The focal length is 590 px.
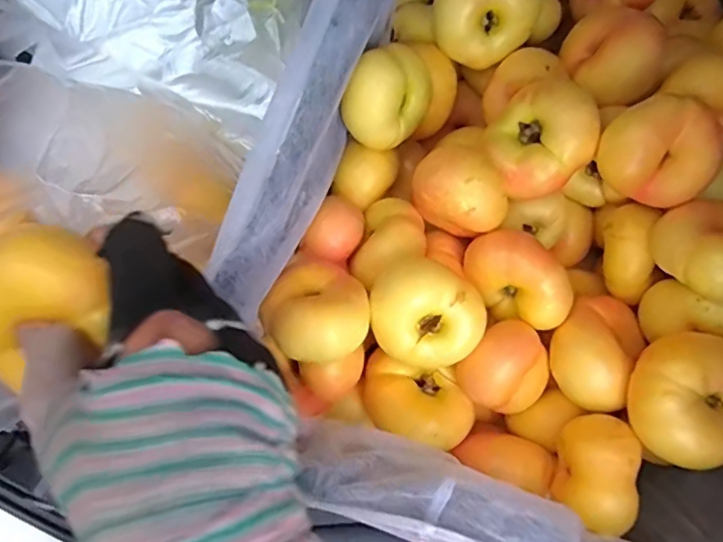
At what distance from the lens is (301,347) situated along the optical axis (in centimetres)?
33.2

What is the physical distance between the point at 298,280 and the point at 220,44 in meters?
0.32

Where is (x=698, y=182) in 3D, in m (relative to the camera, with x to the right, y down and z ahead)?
(0.202, -0.053, 0.354)

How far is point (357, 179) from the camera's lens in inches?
16.42

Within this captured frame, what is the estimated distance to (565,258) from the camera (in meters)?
0.46

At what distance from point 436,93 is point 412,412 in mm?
227

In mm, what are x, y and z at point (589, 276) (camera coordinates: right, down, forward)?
(178, 4, 459)

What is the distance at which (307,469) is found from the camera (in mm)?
299

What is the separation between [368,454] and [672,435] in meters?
0.17

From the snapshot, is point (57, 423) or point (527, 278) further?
point (527, 278)

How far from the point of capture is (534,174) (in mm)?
374

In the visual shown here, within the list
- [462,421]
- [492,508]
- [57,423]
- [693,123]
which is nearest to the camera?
[57,423]

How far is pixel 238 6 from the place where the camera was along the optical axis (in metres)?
0.54

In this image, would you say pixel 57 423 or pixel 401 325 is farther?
pixel 401 325

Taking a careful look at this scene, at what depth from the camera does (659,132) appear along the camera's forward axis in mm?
341

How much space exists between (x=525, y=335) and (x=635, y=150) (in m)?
0.13

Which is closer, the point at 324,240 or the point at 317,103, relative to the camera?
the point at 317,103

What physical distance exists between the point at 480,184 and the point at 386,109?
0.258 feet

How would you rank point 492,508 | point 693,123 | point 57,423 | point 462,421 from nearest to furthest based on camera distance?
point 57,423 < point 492,508 < point 693,123 < point 462,421

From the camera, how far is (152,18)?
527mm

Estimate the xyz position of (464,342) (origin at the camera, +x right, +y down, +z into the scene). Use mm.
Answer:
(63, 44, 363)

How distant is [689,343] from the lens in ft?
1.14

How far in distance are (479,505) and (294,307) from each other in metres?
0.15
